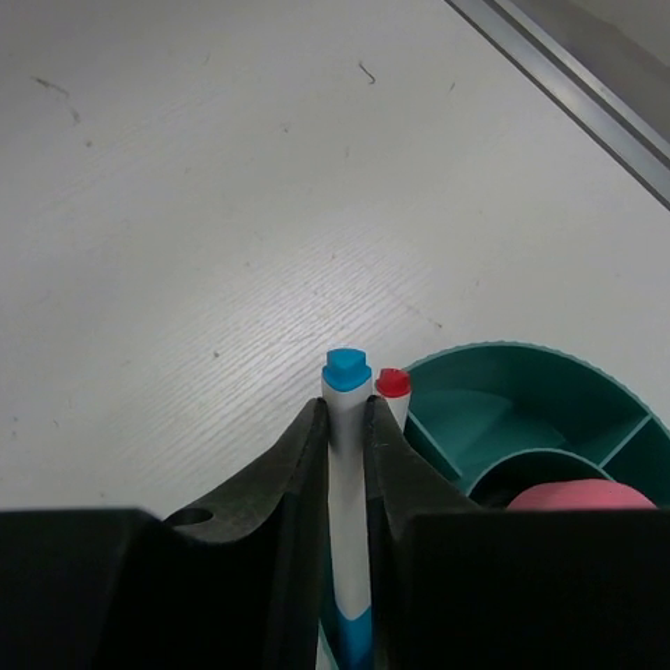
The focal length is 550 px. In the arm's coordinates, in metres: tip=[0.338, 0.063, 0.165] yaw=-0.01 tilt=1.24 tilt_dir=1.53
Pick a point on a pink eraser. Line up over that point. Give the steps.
Pink eraser: at (581, 494)
Going straight down, the gripper lands at: (349, 410)
Offset right in the image ≈ 0.059 m
Offset up in the image ≈ -0.022 m
Image right, in the arm's axes = (cos(yaw), sin(yaw)) = (cos(-0.01), sin(-0.01)) = (1.000, -0.010)
Image up, in the arm's axes = (-sin(yaw), cos(yaw)) = (0.010, 1.000)
Move = offset right × image right + offset up × image up = 0.059 × (1.000, -0.010) + (-0.022) × (0.010, 1.000) = (0.059, -0.023) m
Goal = tip + move = (0.338, 0.063) + (0.059, -0.023) = (0.397, 0.040) m
Length of the move = √(0.059² + (-0.023)²) = 0.063 m
Lined up already (within 0.02 m)? 0.063 ≥ 0.02, so no
